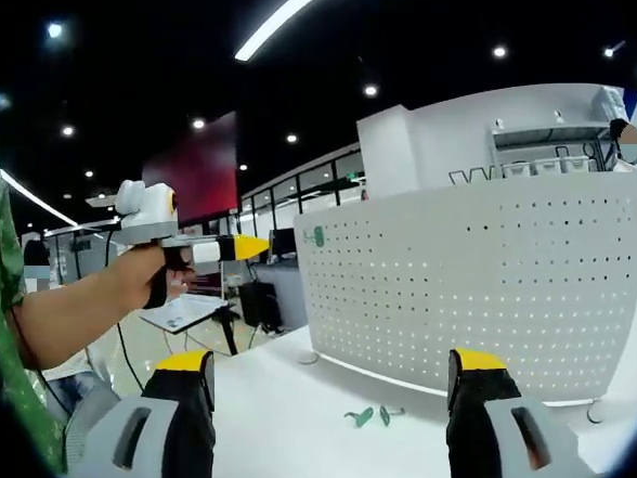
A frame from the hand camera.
Q1. is the white table at (306, 434) nearer to camera compared to the spot at pixel (160, 160)
Yes or no?
A1. yes

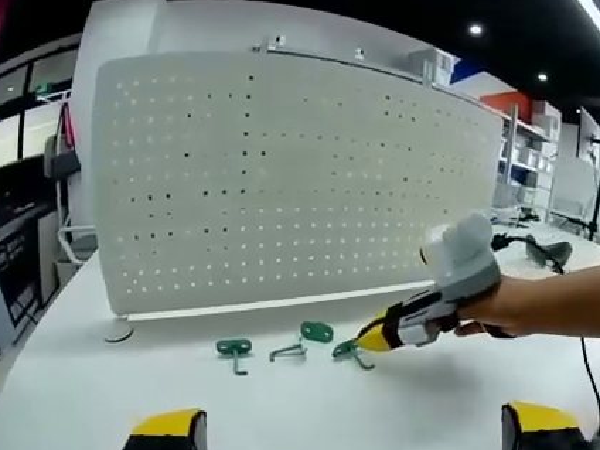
Q2. is the spot at pixel (422, 40) nearer to camera compared to the spot at pixel (314, 239)
Yes or no?
A2. no

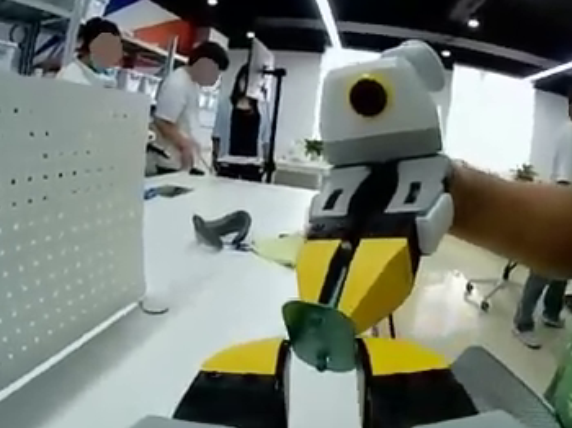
Q3. is the spot at pixel (280, 376) nearer to camera compared to the spot at pixel (303, 126)
Yes or no?
A3. yes

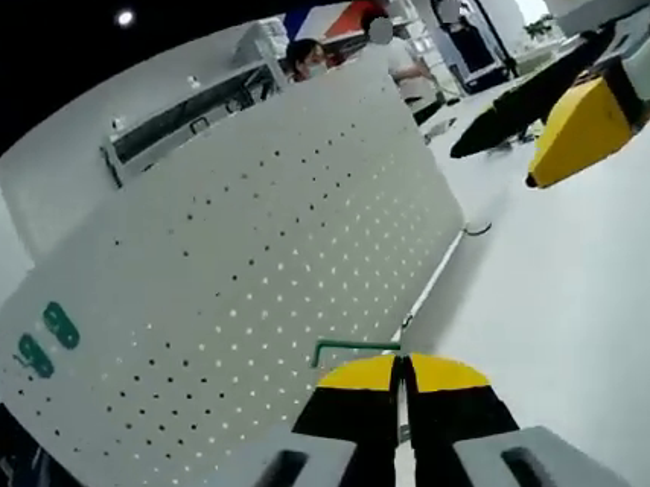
Q4. is the mounting plate at (236, 303) nearer to camera compared to the spot at pixel (413, 189)
Yes or no?
A4. yes

